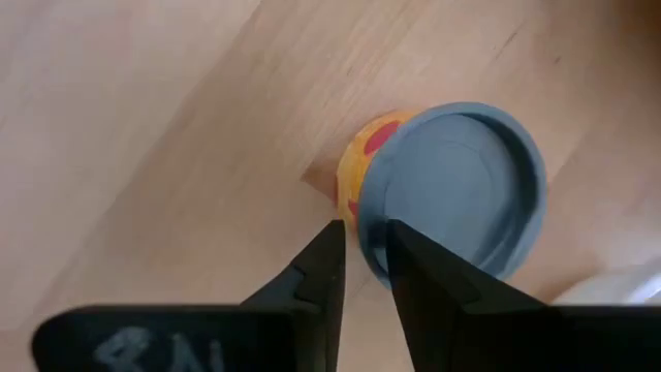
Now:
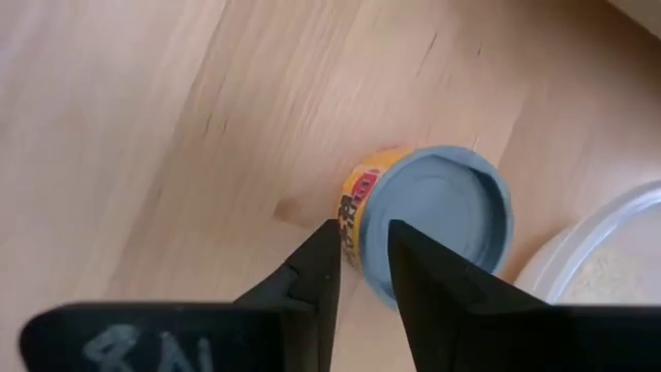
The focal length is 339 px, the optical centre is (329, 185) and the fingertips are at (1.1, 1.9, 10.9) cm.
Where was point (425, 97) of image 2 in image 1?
[490, 93]
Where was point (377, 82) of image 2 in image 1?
[445, 63]
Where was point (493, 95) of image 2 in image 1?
[561, 110]
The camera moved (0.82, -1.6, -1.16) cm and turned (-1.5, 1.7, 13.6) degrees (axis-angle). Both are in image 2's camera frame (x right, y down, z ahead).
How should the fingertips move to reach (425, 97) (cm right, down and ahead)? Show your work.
Same point in image 1: (490, 93)
Lens distortion: small
With the camera's turn undone = (490, 93) rotated by (1.5, -1.7, -13.6) degrees = (452, 51)
Parallax in y = 51 - 97 = -46 px
Pixels from centre = 51 - 185 = -134 px
Depth = (focal length · move down - pixels from centre · move ahead) / parallax = (339 · (-1.6) - (-134) · (-1.16)) / (-46) = (-542.4 - 155.44) / (-46) = -697.84 / (-46) = 15.2 cm
Right of the camera = (x - centre x) · depth / focal length = (425 - 329) · 15.2 / 339 = 4.3 cm
Down from the camera = (y - centre y) · depth / focal length = (97 - 185) · 15.2 / 339 = -3.9 cm
Offset = (right, down, depth) - fingertips = (4.3, -3.9, 15.2) - (1.1, 1.9, 10.9) = (3.2, -5.8, 4.3) cm
Between the fingers? no
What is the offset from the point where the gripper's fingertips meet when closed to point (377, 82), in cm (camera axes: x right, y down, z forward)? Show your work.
Same point in image 1: (445, 63)
Lens distortion: small
With the camera's turn undone = (445, 63) rotated by (1.5, -1.7, -13.6) degrees = (402, 31)
Parallax in y = 31 - 82 = -51 px
Pixels from centre = 31 - 185 = -154 px
Depth = (focal length · move down - pixels from centre · move ahead) / parallax = (339 · (-1.6) - (-154) · (-1.16)) / (-51) = (-542.4 - 178.64) / (-51) = -721.04 / (-51) = 14.1 cm
Right of the camera = (x - centre x) · depth / focal length = (377 - 329) · 14.1 / 339 = 2.0 cm
Down from the camera = (y - centre y) · depth / focal length = (82 - 185) · 14.1 / 339 = -4.3 cm
Offset = (right, down, depth) - fingertips = (2.0, -4.3, 14.1) - (1.1, 1.9, 10.9) = (0.9, -6.2, 3.2) cm
Between the fingers? no
